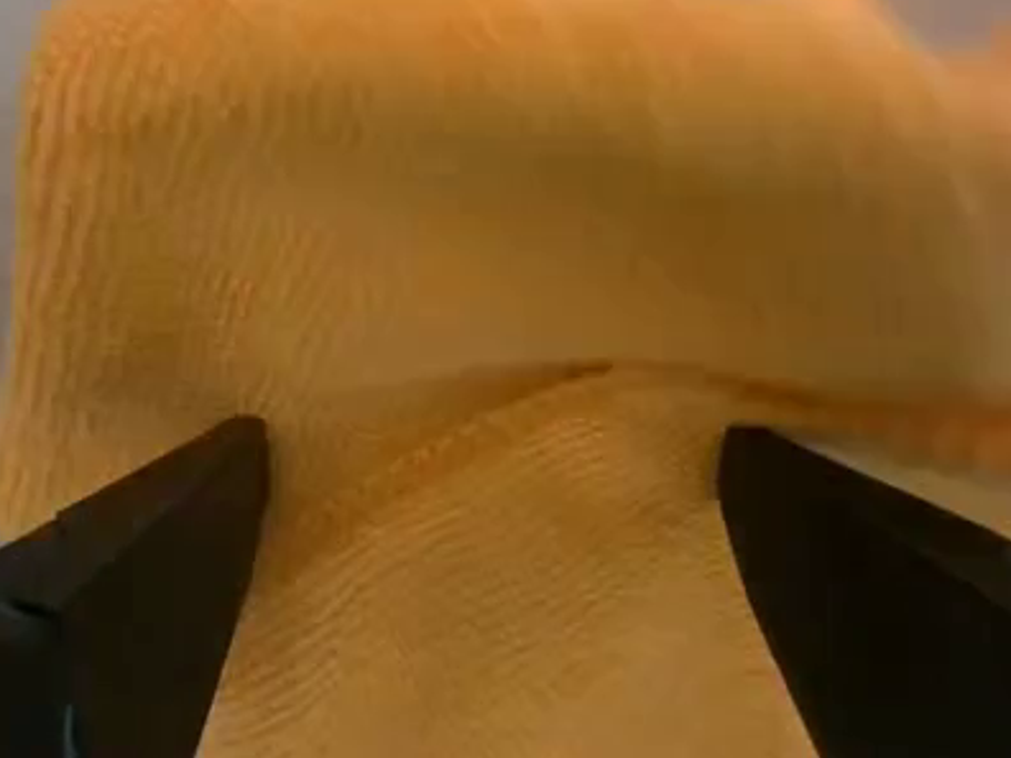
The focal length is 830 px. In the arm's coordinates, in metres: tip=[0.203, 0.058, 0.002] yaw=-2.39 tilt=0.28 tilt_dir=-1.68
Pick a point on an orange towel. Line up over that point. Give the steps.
Orange towel: at (496, 483)
Going straight down, the gripper lands at: (500, 445)
Gap right in the image ~ -0.001 m
Gap up in the image ~ -0.005 m
Image right, in the arm's axes = (cos(yaw), sin(yaw)) = (cos(-2.39), sin(-2.39)) = (-0.731, -0.683)
Image up, in the arm's axes = (-sin(yaw), cos(yaw)) = (0.683, -0.731)
Move = gap right * image right + gap up * image up = -0.001 * (-0.731, -0.683) + (-0.005) * (0.683, -0.731) = (-0.003, 0.004) m
Goal = tip + move = (0.203, 0.058) + (-0.003, 0.004) = (0.200, 0.062) m
Length of the move = sqrt((-0.003)**2 + 0.004**2) = 0.005 m
Already lined up (within 0.02 m)? 0.005 < 0.02, so yes
